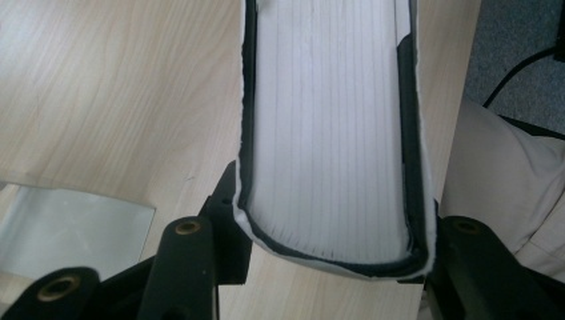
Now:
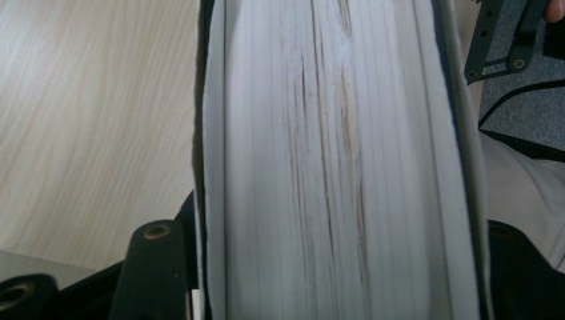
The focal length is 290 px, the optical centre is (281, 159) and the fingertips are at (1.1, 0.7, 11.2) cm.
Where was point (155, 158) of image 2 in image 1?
[167, 101]
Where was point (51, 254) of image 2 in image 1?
[72, 178]
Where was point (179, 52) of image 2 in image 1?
[195, 12]
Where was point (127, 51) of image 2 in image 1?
[148, 10]
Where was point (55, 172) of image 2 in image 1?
[78, 112]
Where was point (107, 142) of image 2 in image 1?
[126, 86]
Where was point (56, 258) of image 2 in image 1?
[76, 182]
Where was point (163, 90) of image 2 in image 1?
[178, 44]
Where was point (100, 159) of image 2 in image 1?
[119, 101]
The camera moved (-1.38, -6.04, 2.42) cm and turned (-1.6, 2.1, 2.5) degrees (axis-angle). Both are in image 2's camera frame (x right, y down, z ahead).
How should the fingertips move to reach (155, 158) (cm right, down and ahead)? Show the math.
Same point in image 1: (167, 101)
Lens distortion: small
Without the rotation = (167, 101) rotated by (1.6, -2.1, -2.5) degrees = (151, 97)
Shift in y = 97 - 158 = -61 px
Pixels from centre = 97 - 159 = -62 px
Depth = (focal length * move down - pixels from centre * move ahead) / shift = (290 * (-6.04) - (-62) * 2.42) / (-61) = (-1751.6 - (-150.04)) / (-61) = -1601.56 / (-61) = 26.3 cm
Right of the camera = (x - centre x) * depth / focal length = (155 - 281) * 26.3 / 290 = -11.4 cm
Down from the camera = (y - centre y) * depth / focal length = (158 - 159) * 26.3 / 290 = -0.1 cm
From the fingertips = (right, down, depth) - fingertips = (-11.4, -0.1, 26.3) - (1.1, 0.7, 11.2) = (-12.5, -0.8, 15.1) cm
Between the fingers? no
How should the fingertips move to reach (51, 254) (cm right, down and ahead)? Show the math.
Same point in image 1: (72, 178)
Lens distortion: small
Without the rotation = (72, 178) rotated by (1.6, -2.1, -2.5) degrees = (57, 180)
Shift in y = 180 - 254 = -74 px
Pixels from centre = 180 - 159 = 21 px
Depth = (focal length * move down - pixels from centre * move ahead) / shift = (290 * (-6.04) - 21 * 2.42) / (-74) = (-1751.6 - 50.82) / (-74) = -1802.42 / (-74) = 24.4 cm
Right of the camera ~ -19.7 cm
Down from the camera ~ 8.0 cm
From the fingertips = (right, down, depth) - fingertips = (-19.7, 8.0, 24.4) - (1.1, 0.7, 11.2) = (-20.8, 7.3, 13.2) cm
Between the fingers? no
